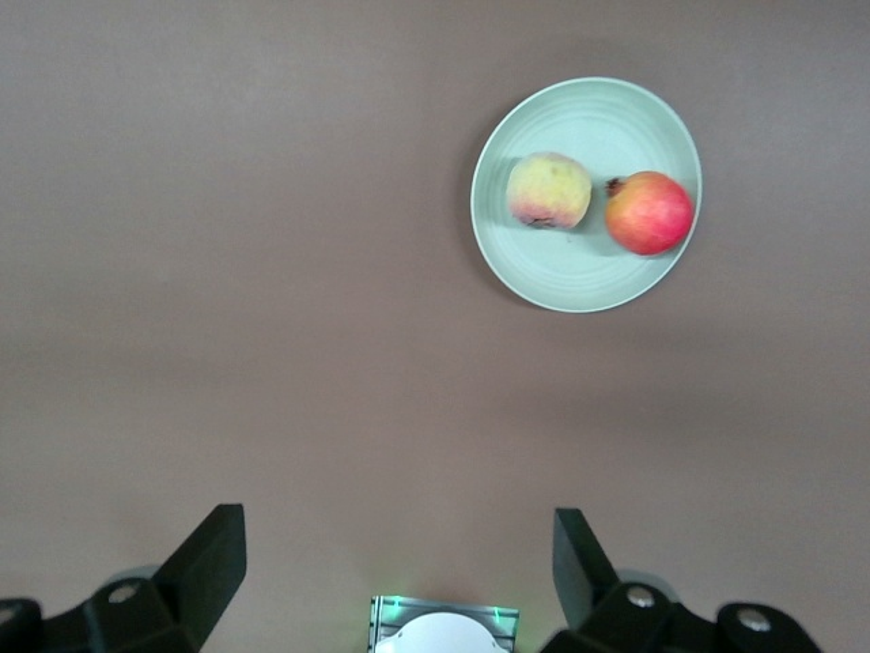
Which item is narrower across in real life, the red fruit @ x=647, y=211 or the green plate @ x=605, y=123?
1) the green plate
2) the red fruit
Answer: 2)
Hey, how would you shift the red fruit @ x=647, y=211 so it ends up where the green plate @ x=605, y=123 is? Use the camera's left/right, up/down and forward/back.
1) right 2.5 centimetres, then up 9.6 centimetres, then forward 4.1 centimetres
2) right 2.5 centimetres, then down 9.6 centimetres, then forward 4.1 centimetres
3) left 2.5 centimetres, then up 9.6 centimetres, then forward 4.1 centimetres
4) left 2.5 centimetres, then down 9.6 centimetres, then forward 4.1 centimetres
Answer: 3)
